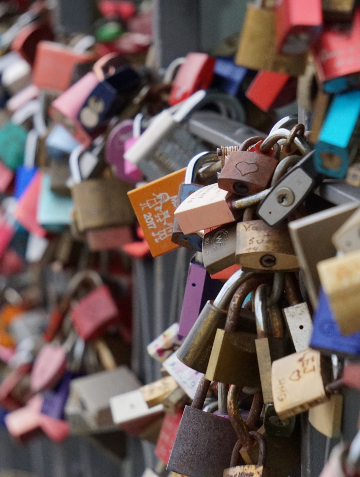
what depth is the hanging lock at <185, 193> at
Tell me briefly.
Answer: Roughly 521mm from the viewpoint.
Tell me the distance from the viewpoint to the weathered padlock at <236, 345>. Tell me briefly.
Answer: Approximately 474mm.
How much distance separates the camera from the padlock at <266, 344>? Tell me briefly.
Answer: 464mm, roughly.
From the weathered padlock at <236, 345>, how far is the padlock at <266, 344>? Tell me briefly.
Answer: Approximately 19mm.
